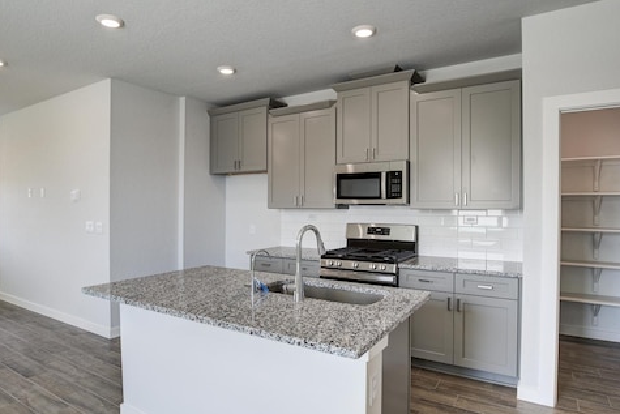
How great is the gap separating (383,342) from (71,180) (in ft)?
13.4

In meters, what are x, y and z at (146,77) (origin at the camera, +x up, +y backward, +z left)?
(1.32, -3.91, 1.68)

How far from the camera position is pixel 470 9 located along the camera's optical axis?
8.65 ft

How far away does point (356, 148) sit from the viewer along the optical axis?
3872mm

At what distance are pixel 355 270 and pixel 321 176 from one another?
3.61 ft

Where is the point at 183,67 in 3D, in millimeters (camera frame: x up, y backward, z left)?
(1322, -3633, 1203)

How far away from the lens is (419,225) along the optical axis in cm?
391

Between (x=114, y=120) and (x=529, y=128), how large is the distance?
3736 millimetres

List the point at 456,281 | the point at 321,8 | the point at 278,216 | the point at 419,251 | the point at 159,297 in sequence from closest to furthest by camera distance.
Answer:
the point at 159,297 < the point at 321,8 < the point at 456,281 < the point at 419,251 < the point at 278,216

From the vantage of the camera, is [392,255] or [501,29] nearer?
[501,29]

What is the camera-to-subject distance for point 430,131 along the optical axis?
353 centimetres

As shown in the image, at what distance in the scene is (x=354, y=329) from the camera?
1558 millimetres

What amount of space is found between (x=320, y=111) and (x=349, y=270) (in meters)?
1.68

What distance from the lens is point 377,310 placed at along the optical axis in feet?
6.07

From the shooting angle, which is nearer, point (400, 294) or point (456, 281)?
point (400, 294)

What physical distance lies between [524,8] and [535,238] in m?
1.53

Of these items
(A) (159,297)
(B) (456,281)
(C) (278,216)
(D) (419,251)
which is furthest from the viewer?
(C) (278,216)

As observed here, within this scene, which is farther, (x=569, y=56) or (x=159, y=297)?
(x=569, y=56)

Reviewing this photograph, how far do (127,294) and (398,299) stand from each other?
145 cm

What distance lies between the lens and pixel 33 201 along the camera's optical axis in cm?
482

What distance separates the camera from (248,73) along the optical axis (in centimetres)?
386

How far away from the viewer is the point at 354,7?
2568mm

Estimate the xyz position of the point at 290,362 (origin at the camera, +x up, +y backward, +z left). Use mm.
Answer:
(-698, -1763, 92)
